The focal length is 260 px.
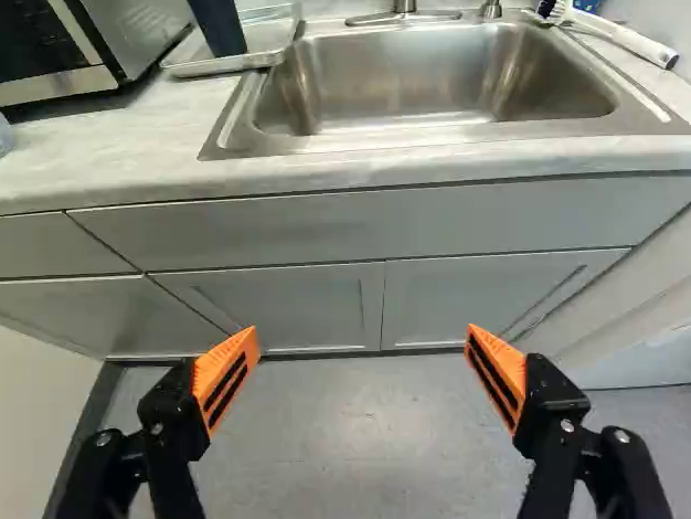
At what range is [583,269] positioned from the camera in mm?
517

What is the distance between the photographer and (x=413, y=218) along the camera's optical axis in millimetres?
388

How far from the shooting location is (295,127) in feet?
1.907

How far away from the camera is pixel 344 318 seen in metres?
0.693

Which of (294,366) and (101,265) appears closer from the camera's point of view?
(101,265)

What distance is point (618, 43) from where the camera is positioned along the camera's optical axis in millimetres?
441

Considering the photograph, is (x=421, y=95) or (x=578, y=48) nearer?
(x=578, y=48)

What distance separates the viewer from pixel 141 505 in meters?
0.761

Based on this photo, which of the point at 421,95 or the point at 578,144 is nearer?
the point at 578,144

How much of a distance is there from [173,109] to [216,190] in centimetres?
21.3

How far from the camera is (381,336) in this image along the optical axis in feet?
2.630

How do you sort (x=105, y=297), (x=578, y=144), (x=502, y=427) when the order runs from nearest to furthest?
(x=578, y=144)
(x=105, y=297)
(x=502, y=427)

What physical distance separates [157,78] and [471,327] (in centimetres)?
68.8

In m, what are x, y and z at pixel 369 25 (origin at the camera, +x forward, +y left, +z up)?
(0.600, -0.053, 0.513)

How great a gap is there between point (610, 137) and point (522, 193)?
11.1 centimetres

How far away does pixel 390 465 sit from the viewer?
30.90 inches

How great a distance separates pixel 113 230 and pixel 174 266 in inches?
4.30

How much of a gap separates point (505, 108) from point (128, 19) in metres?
0.761

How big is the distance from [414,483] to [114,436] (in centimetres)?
94.1

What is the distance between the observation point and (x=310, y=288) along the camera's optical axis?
55.9cm

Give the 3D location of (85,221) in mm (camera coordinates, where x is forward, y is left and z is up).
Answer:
(394, 372, 54)

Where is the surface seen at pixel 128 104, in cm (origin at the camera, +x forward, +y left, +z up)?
(48.1, 37.5, 26.8)

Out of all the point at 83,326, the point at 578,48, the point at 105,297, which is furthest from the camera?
the point at 83,326
